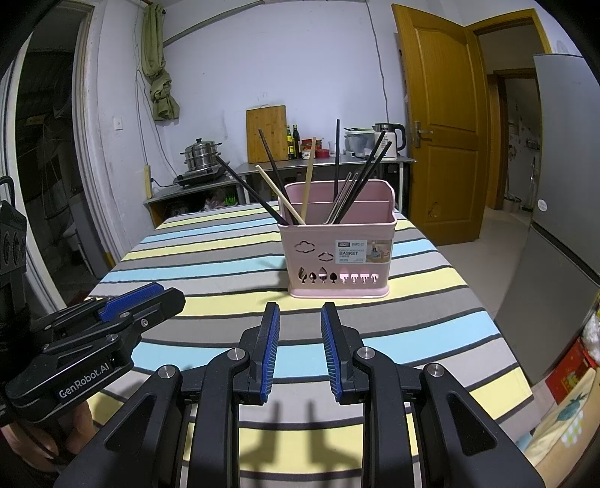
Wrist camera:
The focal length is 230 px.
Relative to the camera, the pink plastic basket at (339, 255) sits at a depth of 27.8 cm.
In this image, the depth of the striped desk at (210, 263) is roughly 43.3 cm.
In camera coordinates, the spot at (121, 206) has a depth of 108.3 cm.
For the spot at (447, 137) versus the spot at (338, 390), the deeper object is the spot at (447, 137).
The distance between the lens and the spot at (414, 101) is 111.9 cm.
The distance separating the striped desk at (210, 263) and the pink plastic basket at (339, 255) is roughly 27.2 cm.
